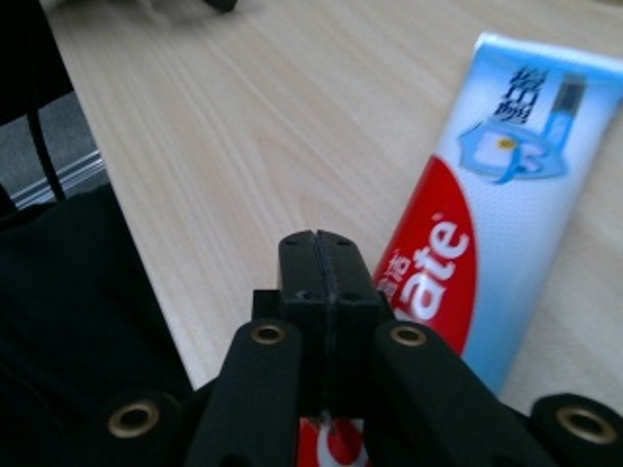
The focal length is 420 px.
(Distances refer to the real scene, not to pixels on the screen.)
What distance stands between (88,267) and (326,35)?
0.188 m

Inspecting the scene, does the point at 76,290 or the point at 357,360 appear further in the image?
the point at 76,290

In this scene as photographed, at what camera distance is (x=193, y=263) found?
0.161m

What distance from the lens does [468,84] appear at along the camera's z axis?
0.539 ft

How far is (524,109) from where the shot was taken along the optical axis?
0.150 meters

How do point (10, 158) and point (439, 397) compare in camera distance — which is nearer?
point (439, 397)

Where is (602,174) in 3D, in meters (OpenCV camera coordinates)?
(0.100, -0.021, 0.155)

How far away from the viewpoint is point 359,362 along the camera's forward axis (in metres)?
0.078

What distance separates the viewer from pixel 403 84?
0.192 meters

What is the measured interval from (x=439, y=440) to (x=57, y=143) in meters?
1.363

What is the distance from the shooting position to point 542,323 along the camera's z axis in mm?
132

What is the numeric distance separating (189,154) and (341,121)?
70mm

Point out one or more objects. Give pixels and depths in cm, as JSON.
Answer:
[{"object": "tube", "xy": [513, 195], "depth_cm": 12.8}]

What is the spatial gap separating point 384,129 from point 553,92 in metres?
0.060

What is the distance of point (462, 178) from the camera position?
131mm

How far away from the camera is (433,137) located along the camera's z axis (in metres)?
0.175

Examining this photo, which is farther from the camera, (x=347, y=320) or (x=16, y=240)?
(x=16, y=240)

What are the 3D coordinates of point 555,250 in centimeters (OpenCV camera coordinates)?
(7.2, 0.5, 13.2)
